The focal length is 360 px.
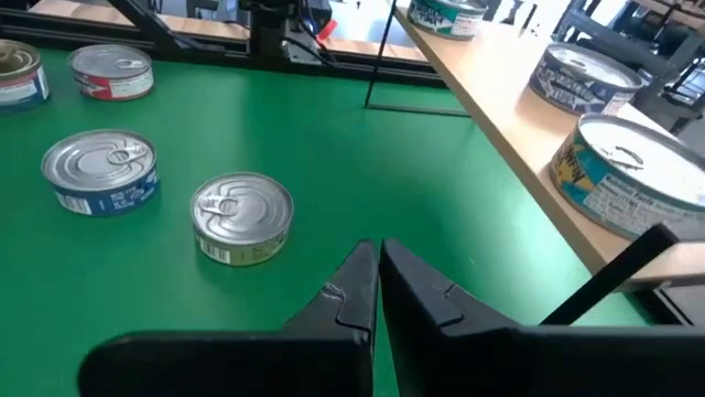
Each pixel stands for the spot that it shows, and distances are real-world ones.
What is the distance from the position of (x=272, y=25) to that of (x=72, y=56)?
0.257 metres

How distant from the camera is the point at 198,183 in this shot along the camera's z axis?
1.182ft

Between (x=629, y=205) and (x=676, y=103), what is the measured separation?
149.95 inches

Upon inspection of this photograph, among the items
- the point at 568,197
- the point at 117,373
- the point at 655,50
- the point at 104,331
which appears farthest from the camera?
the point at 655,50

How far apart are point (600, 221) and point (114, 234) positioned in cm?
35.1

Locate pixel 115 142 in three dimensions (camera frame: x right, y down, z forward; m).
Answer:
(-0.218, -0.048, 0.329)

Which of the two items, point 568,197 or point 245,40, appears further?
point 245,40

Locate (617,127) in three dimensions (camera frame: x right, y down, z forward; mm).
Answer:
(172, -44, 228)

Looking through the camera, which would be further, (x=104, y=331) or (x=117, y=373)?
(x=104, y=331)

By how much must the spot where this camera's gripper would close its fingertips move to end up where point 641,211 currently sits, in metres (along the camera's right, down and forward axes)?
(0.138, -0.010, 0.072)

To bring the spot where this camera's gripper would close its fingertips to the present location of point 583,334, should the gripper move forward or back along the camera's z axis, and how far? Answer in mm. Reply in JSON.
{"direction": "back", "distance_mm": 74}

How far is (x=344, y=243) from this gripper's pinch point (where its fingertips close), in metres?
0.236

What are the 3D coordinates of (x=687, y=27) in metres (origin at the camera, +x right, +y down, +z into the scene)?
(2.390, -1.189, 2.518)

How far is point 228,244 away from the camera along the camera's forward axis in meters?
0.279

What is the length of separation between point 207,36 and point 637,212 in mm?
603

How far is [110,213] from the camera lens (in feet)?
0.998

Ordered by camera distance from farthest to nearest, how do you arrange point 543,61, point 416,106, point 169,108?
1. point 416,106
2. point 169,108
3. point 543,61

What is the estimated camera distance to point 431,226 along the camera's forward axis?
385 mm

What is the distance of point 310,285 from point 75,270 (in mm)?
178

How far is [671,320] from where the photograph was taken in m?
0.343

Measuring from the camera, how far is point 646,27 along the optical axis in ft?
9.219

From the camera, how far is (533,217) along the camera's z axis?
0.435 m

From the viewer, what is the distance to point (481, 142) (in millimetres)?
543

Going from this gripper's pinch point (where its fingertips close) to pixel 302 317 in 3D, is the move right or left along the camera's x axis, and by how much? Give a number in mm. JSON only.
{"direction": "left", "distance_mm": 19}

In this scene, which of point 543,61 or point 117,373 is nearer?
point 117,373

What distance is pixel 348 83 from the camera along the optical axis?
593 millimetres

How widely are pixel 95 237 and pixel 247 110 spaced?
0.245 meters
